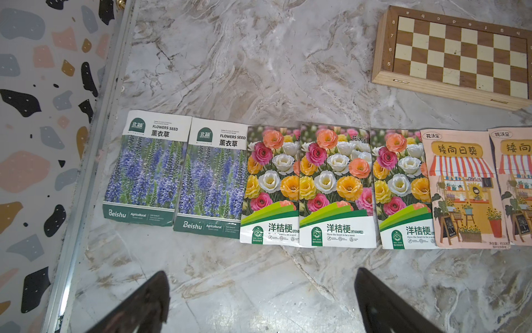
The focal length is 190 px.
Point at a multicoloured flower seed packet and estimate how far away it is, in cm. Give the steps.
Pixel: (403, 205)
Edge pixels: (375, 192), (429, 185)
Size in pixels = √((429 − 375)² + (192 − 185)²) = 54 px
Physical size ≈ 8.5 cm
Distance = focal length × physical size ÷ size in pixels = 190 × 8.5 ÷ 54 = 29.9 cm
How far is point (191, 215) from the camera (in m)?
0.28
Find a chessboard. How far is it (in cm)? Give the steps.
Pixel: (457, 58)
Edge pixels: (449, 97), (463, 19)
Size in pixels = √((463 − 449)² + (97 − 19)²) = 79 px
Physical size ≈ 12.8 cm
Distance = focal length × physical size ÷ size in pixels = 190 × 12.8 ÷ 79 = 30.8 cm
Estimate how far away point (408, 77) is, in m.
0.30
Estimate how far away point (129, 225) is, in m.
0.28
